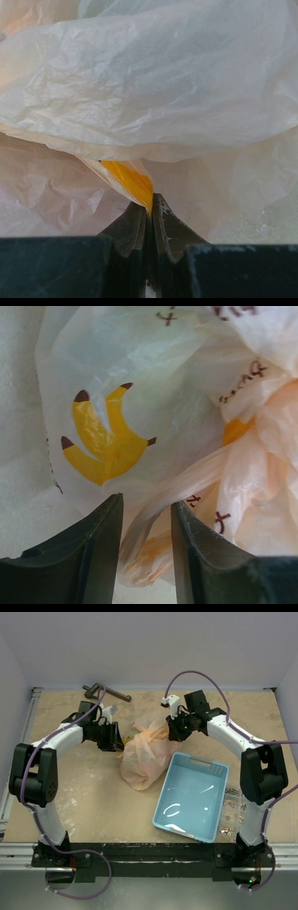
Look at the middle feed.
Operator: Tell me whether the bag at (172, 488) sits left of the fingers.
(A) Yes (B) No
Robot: (B) No
